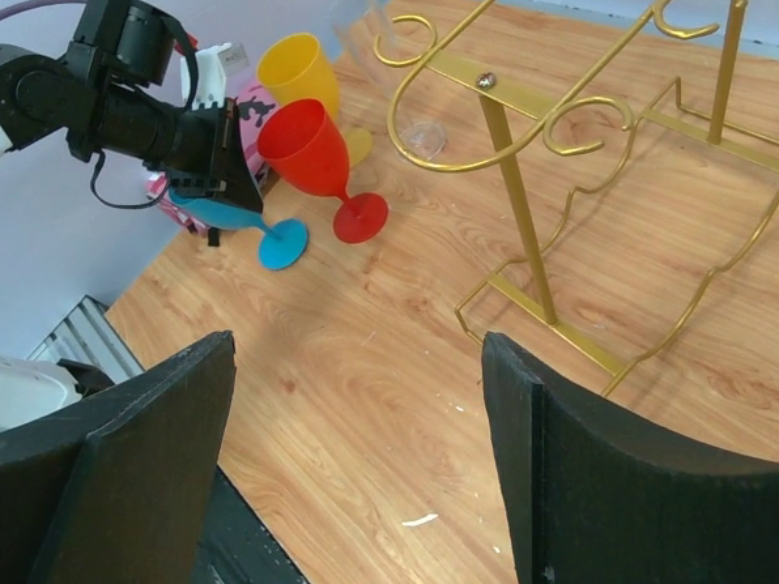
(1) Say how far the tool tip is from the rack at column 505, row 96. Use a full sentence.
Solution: The gap from the gripper tips to the rack is around 15.5 centimeters.
